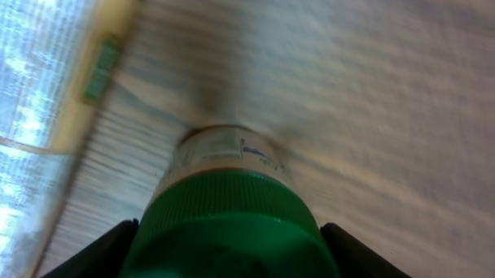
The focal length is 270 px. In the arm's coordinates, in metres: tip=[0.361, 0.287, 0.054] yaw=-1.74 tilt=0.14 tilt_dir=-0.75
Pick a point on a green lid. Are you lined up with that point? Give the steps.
Green lid: at (228, 233)
Going straight down, the gripper lands at: (224, 167)
Error right in the picture: about -0.002 m
Error up in the picture: about 0.020 m (as if seen from straight overhead; perspective puts the point's pixel below the landing spot)
Picture right, in the arm's axes = (cos(yaw), sin(yaw)) = (cos(-1.74), sin(-1.74)) = (-0.168, -0.986)
Picture up, in the arm's axes = (-sin(yaw), cos(yaw)) = (0.986, -0.168)
Move = error right * picture right + error up * picture up = -0.002 * (-0.168, -0.986) + 0.020 * (0.986, -0.168) = (0.020, -0.001) m
Goal = tip + move = (0.361, 0.287) + (0.020, -0.001) = (0.381, 0.286) m
Distance to move = sqrt(0.020^2 + (-0.001)^2) = 0.02002 m
Lined up (within 0.02 m)? 0.02002 >= 0.02, so no
